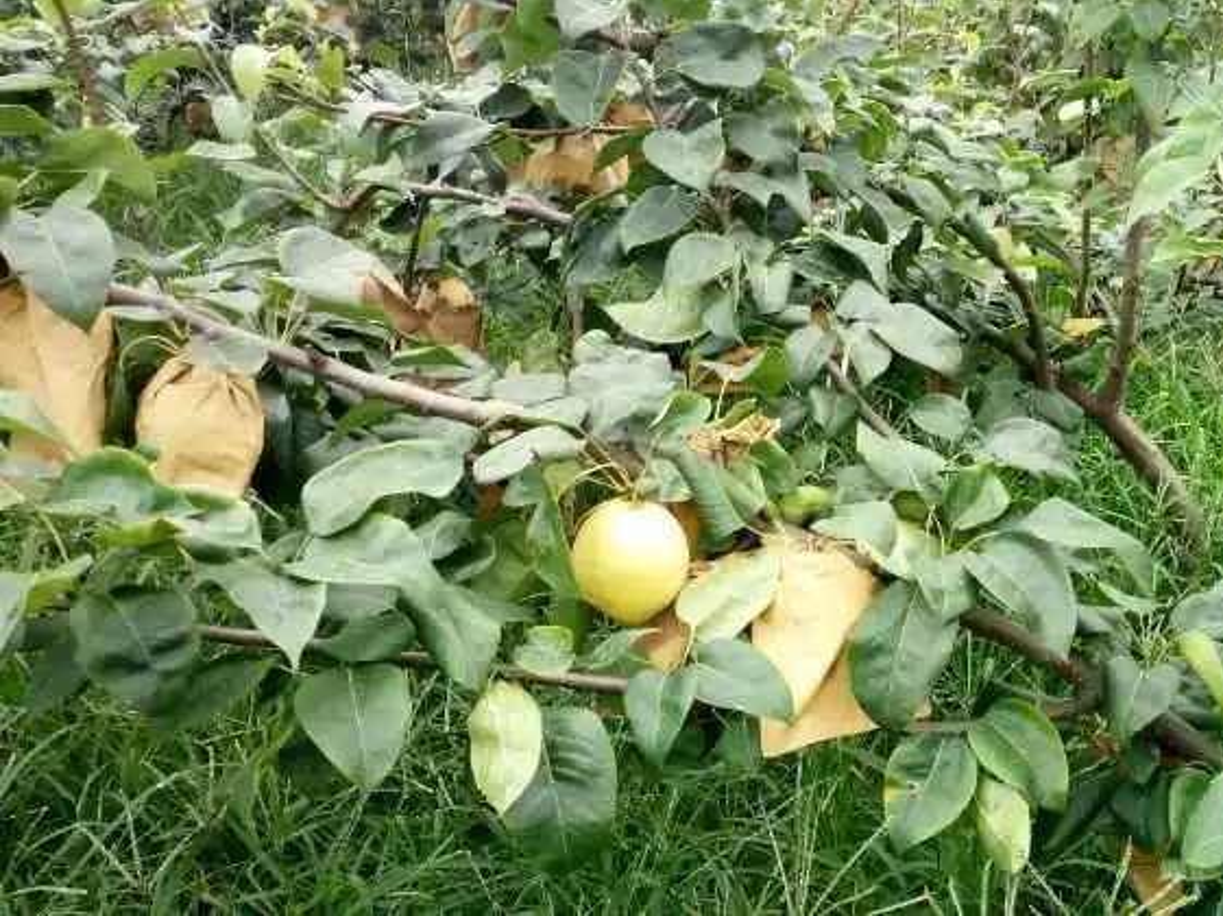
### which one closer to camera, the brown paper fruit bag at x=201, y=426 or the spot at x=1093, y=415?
brown paper fruit bag at x=201, y=426

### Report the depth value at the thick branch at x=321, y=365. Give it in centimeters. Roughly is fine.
142

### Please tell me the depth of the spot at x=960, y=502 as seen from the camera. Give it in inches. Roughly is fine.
57

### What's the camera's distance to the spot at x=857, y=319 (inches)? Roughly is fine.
70

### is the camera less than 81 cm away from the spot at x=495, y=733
no

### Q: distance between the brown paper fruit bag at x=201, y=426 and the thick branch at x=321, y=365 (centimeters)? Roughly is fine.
10

